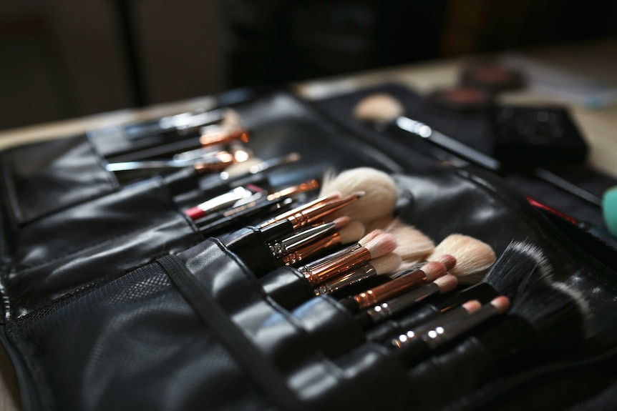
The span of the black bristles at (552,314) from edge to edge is 3.4 centimetres.
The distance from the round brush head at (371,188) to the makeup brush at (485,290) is 8.8 centimetres.
